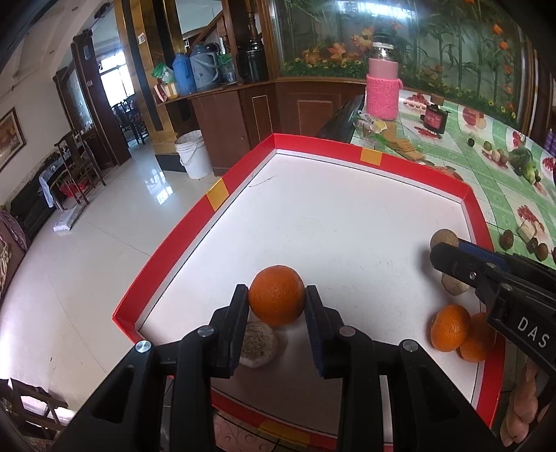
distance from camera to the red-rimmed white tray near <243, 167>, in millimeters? I'd say 212 mm.
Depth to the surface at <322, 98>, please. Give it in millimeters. Roughly 1088 mm from the viewpoint.
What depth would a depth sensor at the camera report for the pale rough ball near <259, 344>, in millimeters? Depth: 102 mm.
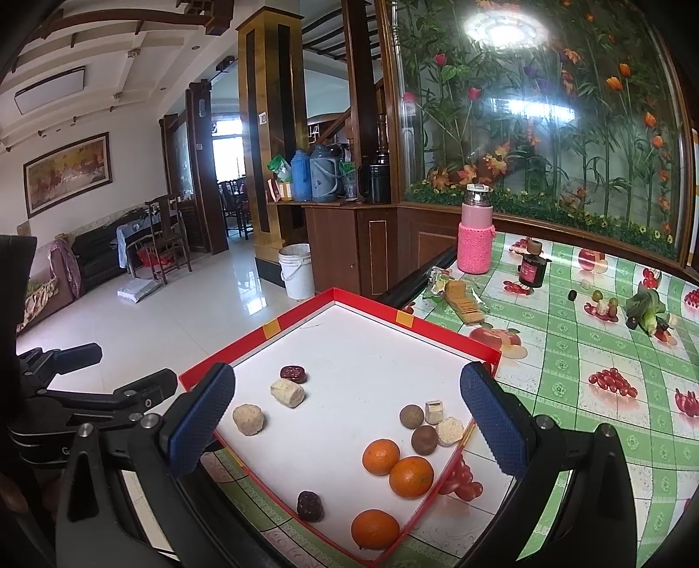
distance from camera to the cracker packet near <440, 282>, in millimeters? I'd say 409 mm.
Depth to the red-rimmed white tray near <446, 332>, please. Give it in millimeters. Roughly 309 mm from the viewpoint.
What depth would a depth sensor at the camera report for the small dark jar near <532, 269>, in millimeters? Depth: 441 mm.
